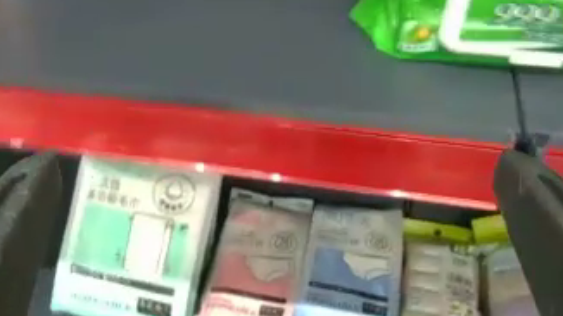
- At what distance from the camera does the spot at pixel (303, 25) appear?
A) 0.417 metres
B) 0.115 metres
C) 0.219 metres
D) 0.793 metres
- A)
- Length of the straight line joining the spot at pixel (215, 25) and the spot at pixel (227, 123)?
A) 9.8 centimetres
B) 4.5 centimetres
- A)
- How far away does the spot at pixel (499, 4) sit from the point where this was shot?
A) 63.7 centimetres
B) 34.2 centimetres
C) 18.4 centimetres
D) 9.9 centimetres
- B)
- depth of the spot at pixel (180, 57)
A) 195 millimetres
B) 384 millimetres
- B)
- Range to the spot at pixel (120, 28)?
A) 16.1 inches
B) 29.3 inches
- A)
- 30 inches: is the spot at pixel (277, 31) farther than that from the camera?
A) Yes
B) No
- B)
